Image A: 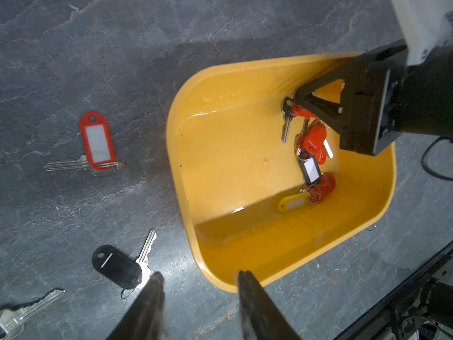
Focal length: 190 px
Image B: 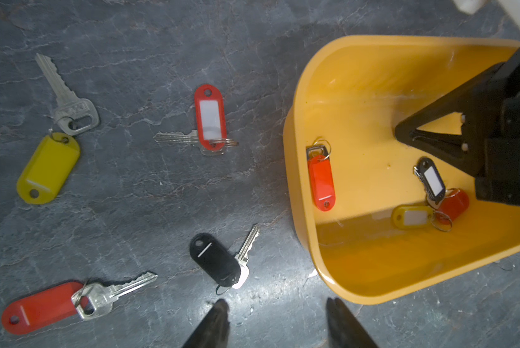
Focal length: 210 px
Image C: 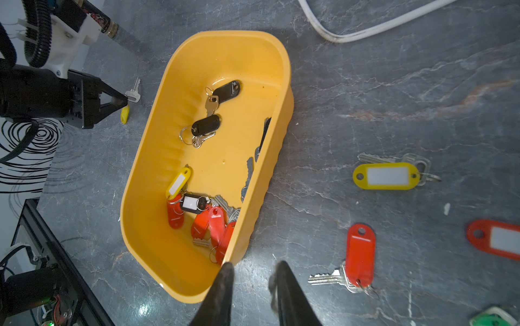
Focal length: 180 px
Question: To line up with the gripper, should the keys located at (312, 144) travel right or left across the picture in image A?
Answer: left

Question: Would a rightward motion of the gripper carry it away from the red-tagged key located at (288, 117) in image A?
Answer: no

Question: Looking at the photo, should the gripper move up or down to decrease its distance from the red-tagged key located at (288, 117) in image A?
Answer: up

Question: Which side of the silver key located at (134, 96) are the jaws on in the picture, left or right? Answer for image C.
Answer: right

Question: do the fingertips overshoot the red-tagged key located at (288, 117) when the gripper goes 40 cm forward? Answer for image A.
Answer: yes

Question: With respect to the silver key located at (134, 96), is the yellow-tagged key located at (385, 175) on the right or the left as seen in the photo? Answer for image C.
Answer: right

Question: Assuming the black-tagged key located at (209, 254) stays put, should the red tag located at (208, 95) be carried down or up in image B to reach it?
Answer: down

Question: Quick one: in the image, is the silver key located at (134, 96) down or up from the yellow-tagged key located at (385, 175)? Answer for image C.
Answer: up

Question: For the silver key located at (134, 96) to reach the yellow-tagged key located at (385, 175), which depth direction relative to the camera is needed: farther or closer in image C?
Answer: closer

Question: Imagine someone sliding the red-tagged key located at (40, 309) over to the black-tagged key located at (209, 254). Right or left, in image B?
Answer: right

